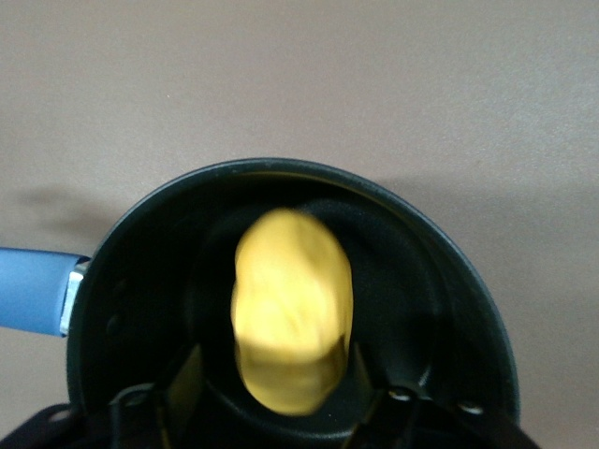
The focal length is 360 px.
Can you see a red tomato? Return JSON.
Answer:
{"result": false}
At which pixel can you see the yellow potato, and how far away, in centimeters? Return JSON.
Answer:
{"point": [291, 317], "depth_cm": 13.6}
